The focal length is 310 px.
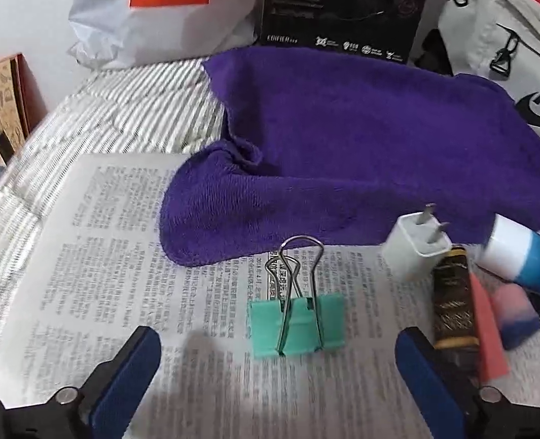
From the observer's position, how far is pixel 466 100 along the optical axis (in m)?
0.299

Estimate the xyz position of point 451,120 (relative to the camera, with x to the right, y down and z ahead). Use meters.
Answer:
(0.195, -0.111, 0.285)

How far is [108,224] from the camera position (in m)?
0.170

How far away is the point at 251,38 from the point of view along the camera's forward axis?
36.8 cm

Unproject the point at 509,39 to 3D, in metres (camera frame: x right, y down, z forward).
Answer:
(0.295, -0.236, 0.255)

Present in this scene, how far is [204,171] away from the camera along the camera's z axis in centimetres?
15.1

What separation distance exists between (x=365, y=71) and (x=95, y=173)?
270 millimetres

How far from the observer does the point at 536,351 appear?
126 mm

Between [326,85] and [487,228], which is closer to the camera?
[487,228]

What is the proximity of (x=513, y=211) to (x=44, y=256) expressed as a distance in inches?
11.71

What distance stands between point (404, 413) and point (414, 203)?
106 millimetres

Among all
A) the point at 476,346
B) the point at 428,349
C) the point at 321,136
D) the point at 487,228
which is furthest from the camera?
the point at 321,136

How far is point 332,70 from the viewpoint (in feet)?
0.941

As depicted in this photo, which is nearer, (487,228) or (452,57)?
(487,228)

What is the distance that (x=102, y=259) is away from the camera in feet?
0.505

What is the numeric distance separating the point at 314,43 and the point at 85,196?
344 mm

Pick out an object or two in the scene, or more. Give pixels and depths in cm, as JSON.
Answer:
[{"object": "green binder clip", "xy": [296, 322], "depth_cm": 12.7}, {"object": "pink stick", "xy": [489, 332], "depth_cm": 12.6}, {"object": "white plug", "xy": [419, 246], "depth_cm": 14.3}, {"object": "newspaper", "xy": [163, 246], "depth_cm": 15.5}, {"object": "black-gold tube", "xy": [453, 303], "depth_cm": 13.8}, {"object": "white-blue bottle", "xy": [532, 259], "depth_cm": 13.3}]

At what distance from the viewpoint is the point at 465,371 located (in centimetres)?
11.4
